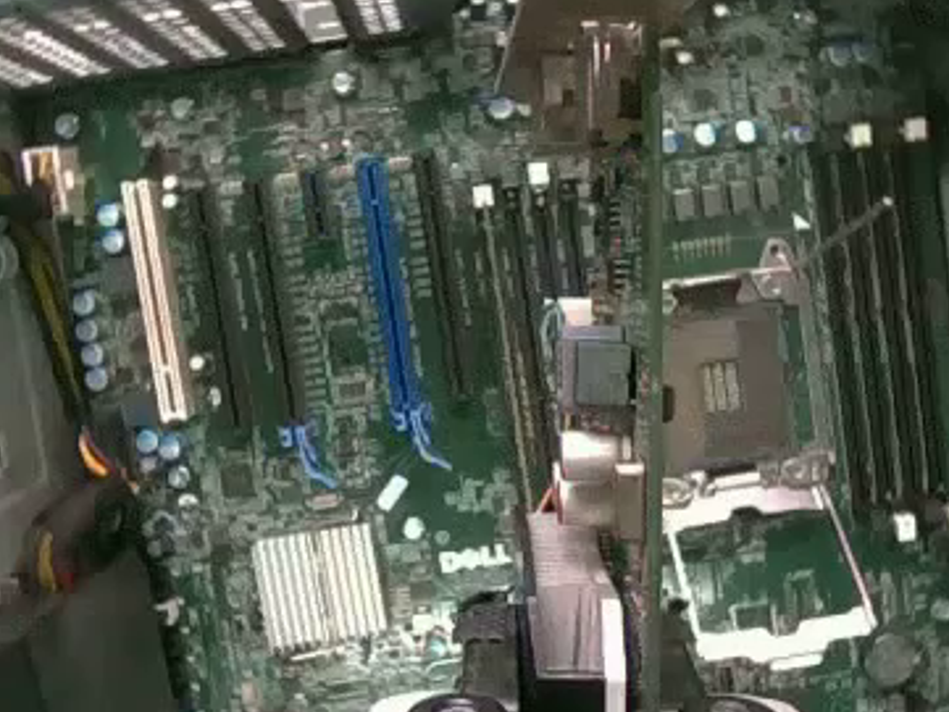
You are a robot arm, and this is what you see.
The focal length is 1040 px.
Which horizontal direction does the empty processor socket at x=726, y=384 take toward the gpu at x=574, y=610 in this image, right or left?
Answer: Left.
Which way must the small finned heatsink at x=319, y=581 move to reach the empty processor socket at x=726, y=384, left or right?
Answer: Right.
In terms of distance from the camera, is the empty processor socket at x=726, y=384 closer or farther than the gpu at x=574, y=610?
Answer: Farther.
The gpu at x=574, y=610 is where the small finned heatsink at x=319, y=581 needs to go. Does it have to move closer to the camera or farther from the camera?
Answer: Closer.
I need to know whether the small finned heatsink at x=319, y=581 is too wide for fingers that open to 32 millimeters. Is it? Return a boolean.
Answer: True
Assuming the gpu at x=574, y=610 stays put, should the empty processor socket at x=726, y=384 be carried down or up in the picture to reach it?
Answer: Down.
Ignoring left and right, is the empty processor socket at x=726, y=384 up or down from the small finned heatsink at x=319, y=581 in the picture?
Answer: Up.
